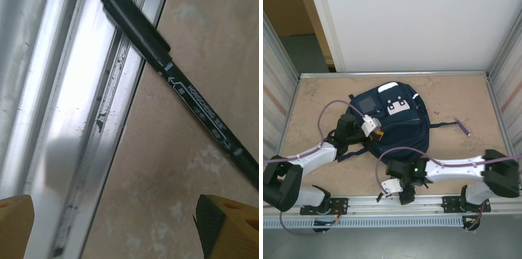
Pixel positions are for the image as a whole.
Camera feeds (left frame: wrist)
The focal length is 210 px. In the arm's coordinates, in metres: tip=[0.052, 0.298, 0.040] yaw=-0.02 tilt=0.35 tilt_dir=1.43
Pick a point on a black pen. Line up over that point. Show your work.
Black pen: pixel (188, 92)
Where the gripper would land: (113, 181)
Offset right in the image: about 0.039 m
Offset up in the image: about 0.051 m
Image right, in the arm's axes = (cos(yaw), sin(yaw)) = (cos(-0.02), sin(-0.02)) = (1.000, -0.020)
Image up, in the arm's axes = (-sin(yaw), cos(yaw)) = (0.020, 1.000)
Move = offset right * image right + offset up * image up = 0.039 * (1.000, -0.020) + 0.051 * (0.020, 1.000) = (0.040, 0.050) m
Goal = tip + move = (0.052, 0.298) + (0.040, 0.050) = (0.092, 0.348) m
Length of the move = sqrt(0.040^2 + 0.050^2) = 0.064 m
Lined up already (within 0.02 m)? 0.064 >= 0.02, so no
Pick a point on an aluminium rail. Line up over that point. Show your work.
Aluminium rail: pixel (77, 107)
Where the gripper would land: (113, 181)
Offset right in the image: about -0.019 m
Offset up in the image: about 0.043 m
Image right, in the arm's axes = (cos(yaw), sin(yaw)) = (cos(-0.02), sin(-0.02)) = (1.000, -0.020)
Image up, in the arm's axes = (-sin(yaw), cos(yaw)) = (0.020, 1.000)
Move = offset right * image right + offset up * image up = -0.019 * (1.000, -0.020) + 0.043 * (0.020, 1.000) = (-0.018, 0.043) m
Goal = tip + move = (0.052, 0.298) + (-0.018, 0.043) = (0.034, 0.341) m
Length of the move = sqrt((-0.018)^2 + 0.043^2) = 0.047 m
Lined up already (within 0.02 m)? 0.047 >= 0.02, so no
